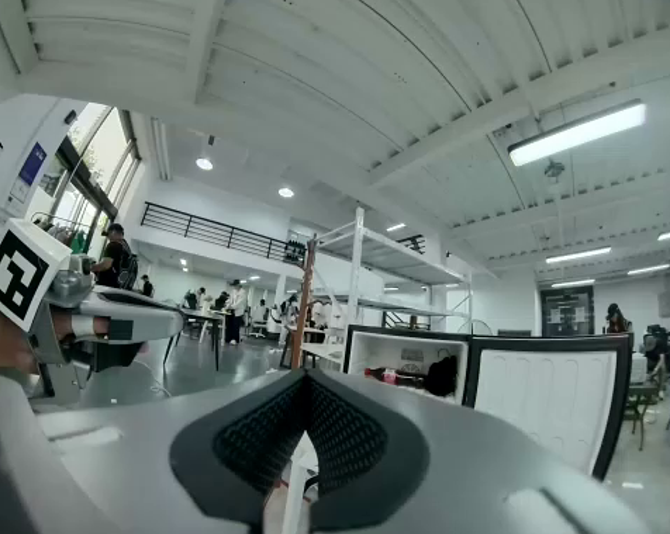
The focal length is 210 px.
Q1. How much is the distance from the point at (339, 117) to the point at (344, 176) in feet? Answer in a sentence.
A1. The actual distance between the point at (339, 117) and the point at (344, 176) is close to 2.1 ft.

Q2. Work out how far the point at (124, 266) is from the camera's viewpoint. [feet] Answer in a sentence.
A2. The camera is separated from the point at (124, 266) by 5.6 ft.

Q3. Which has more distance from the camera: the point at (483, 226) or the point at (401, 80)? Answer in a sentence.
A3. Measured from the camera, the farther of the point at (401, 80) and the point at (483, 226) is the point at (483, 226).

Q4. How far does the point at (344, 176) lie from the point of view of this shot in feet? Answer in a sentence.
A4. The point at (344, 176) has a depth from the camera of 7.1 ft.

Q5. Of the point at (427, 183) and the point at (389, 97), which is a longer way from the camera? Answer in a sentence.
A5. Of the pair the point at (427, 183) and the point at (389, 97), the one farther out is the point at (427, 183).

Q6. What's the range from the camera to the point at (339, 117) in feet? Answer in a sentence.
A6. The camera is separated from the point at (339, 117) by 5.4 ft.

